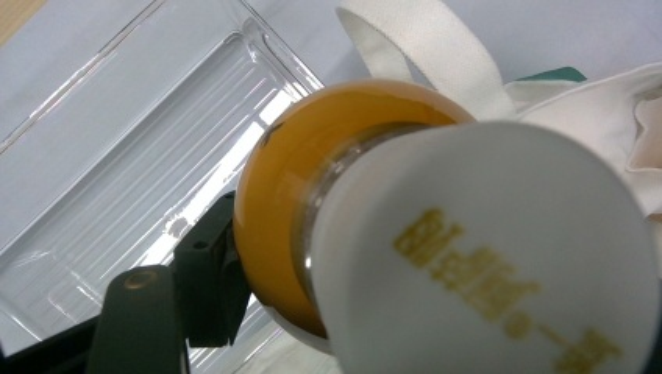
The scene depth at the white lid located at (498, 250) is 4.8 centimeters.
The strap located at (422, 47) has a depth from the camera of 12.9 centimeters.
Between point (447, 56) and point (96, 50), the one more in the foreground is point (447, 56).
